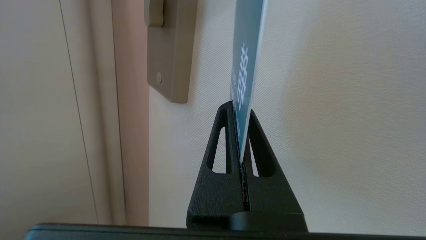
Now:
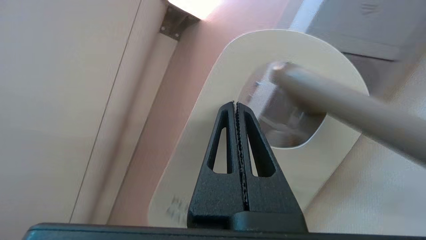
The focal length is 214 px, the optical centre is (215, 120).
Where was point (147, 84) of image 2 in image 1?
[95, 30]
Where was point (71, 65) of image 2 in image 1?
[16, 28]
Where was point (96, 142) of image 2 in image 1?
[75, 95]
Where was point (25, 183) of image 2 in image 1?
[35, 141]
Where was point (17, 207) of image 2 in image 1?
[39, 162]
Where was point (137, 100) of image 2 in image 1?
[93, 48]
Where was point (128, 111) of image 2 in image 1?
[90, 60]
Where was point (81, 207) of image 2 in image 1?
[89, 153]
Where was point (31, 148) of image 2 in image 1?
[23, 112]
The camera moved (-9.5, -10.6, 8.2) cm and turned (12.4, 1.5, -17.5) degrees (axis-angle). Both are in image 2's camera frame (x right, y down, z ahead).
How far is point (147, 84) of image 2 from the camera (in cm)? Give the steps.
In image 1: (95, 30)
Lens distortion: small
Corrected for the turn = (95, 30) rotated by (-12.4, -1.5, 17.5) degrees = (121, 49)
Parallax in y = 49 - 84 = -35 px
Pixels from centre = 49 - 120 = -71 px
Depth = (focal length * move down - pixels from centre * move ahead) / parallax = (214 * (-10.6) - (-71) * 8.2) / (-35) = (-2268.4 - (-582.2)) / (-35) = -1686.2 / (-35) = 48.2 cm
